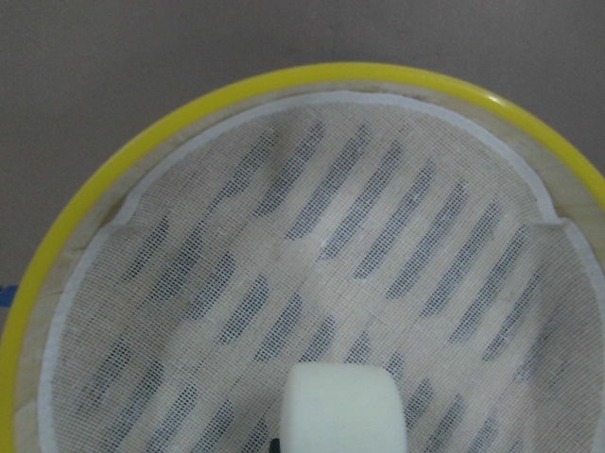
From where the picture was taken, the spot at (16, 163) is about 19 cm away.
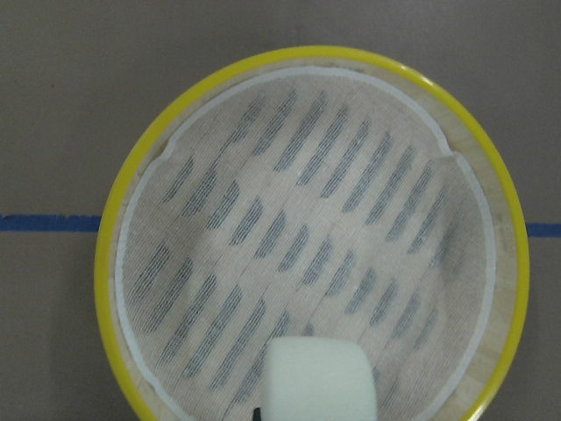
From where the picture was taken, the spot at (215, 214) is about 22 cm away.
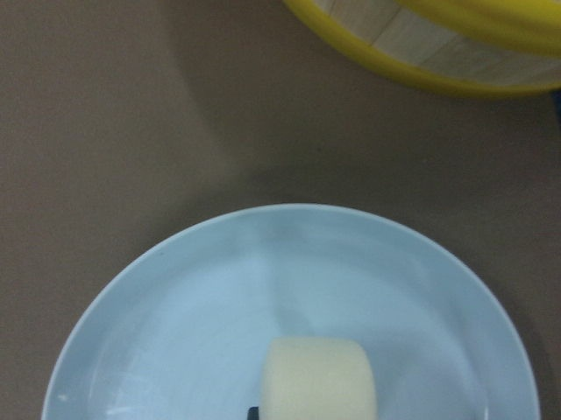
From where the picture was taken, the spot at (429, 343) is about 17 cm away.
